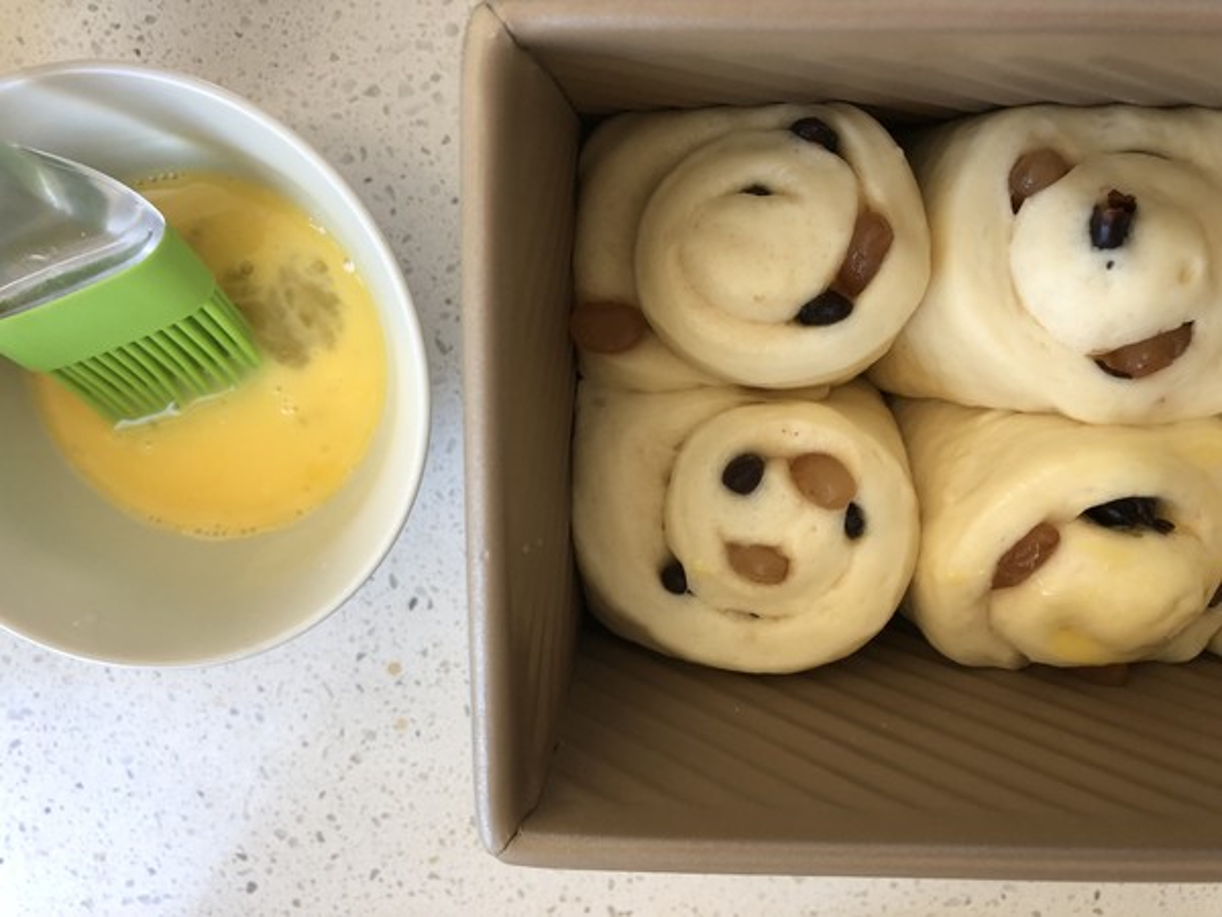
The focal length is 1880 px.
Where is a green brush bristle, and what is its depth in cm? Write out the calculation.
Position in the image: (168, 363)
Edges: (80, 396), (249, 335)
Size in the image = sqrt((249 - 80)^2 + (396 - 335)^2) = 180 px
Real size ≈ 3.8 cm
Distance from the camera = focal length * real size / size in the image = 1880 * 3.8 / 180 = 39.7 cm
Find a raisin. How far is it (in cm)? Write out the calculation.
Position in the image: (1129, 514)
Edges: (1084, 510), (1174, 524)
Size in the image = sqrt((1174 - 1084)^2 + (524 - 510)^2) = 91 px
Real size ≈ 1.9 cm
Distance from the camera = focal length * real size / size in the image = 1880 * 1.9 / 91 = 39.3 cm
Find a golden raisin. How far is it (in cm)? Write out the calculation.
Position in the image: (1145, 355)
Edges: (1102, 369), (1190, 337)
Size in the image = sqrt((1190 - 1102)^2 + (369 - 337)^2) = 94 px
Real size ≈ 1.9 cm
Distance from the camera = focal length * real size / size in the image = 1880 * 1.9 / 94 = 38.0 cm
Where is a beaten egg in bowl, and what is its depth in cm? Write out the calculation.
Position in the image: (275, 404)
Edges: (186, 530), (308, 217)
Size in the image = sqrt((308 - 186)^2 + (530 - 217)^2) = 336 px
Real size ≈ 7.2 cm
Distance from the camera = focal length * real size / size in the image = 1880 * 7.2 / 336 = 40.3 cm
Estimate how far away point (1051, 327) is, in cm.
37.7
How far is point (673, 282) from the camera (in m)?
0.38
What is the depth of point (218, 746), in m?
0.43
